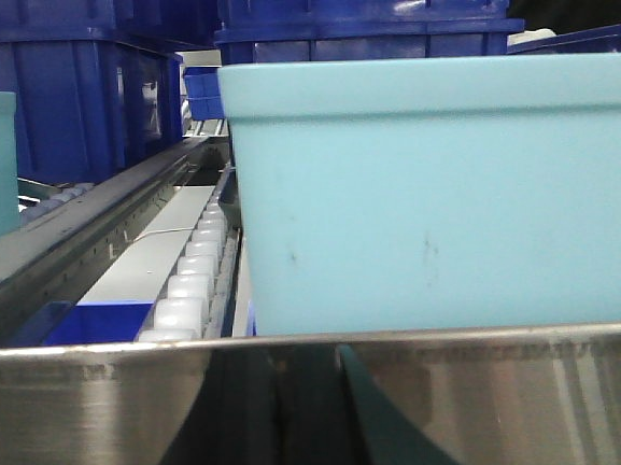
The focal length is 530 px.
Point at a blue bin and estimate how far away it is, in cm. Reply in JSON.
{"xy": [98, 110], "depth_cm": 58.2}
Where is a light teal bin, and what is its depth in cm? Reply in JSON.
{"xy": [421, 193], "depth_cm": 21.0}
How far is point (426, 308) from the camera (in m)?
0.225
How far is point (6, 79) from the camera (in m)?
0.569
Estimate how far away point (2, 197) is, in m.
0.386
